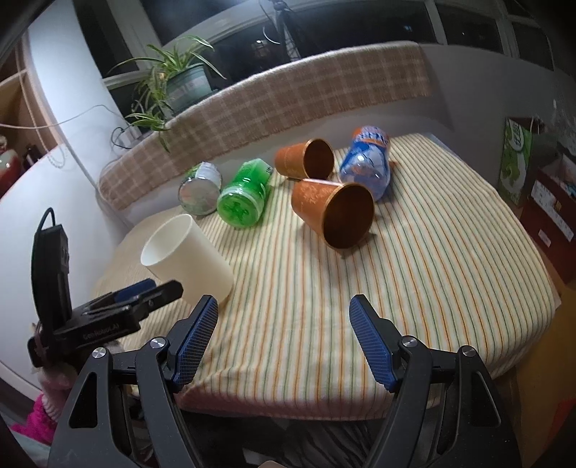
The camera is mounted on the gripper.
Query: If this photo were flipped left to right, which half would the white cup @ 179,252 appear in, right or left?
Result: right
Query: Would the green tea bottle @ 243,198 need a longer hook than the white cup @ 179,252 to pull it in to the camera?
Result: yes
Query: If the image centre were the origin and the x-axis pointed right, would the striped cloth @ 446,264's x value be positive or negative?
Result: positive
